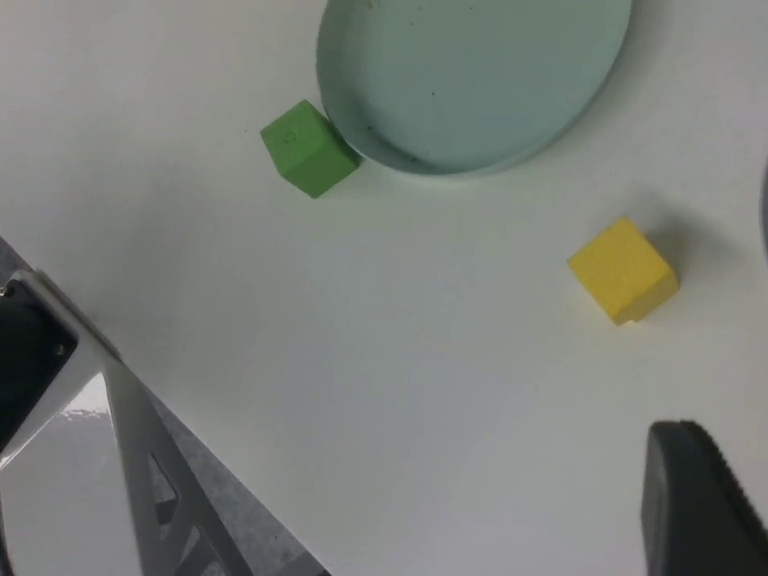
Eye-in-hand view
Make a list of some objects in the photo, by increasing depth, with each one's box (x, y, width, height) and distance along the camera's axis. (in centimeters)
1. yellow cube: [568, 217, 110, 108], 32.4 cm
2. green cube: [261, 100, 97, 98], 40.4 cm
3. light green plate: [317, 0, 314, 174], 42.8 cm

